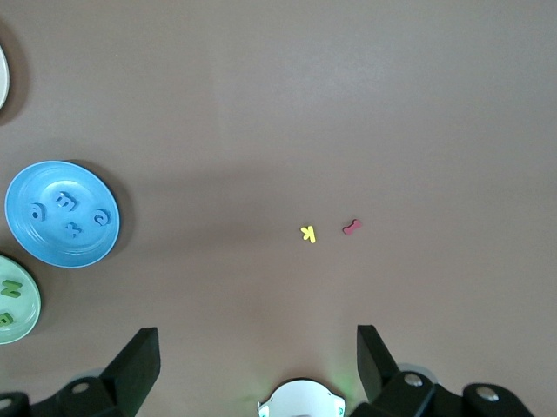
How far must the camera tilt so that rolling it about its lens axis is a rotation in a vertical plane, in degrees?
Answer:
74 deg
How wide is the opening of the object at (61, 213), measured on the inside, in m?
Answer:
0.18 metres
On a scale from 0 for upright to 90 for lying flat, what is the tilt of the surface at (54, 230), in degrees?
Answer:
87 deg
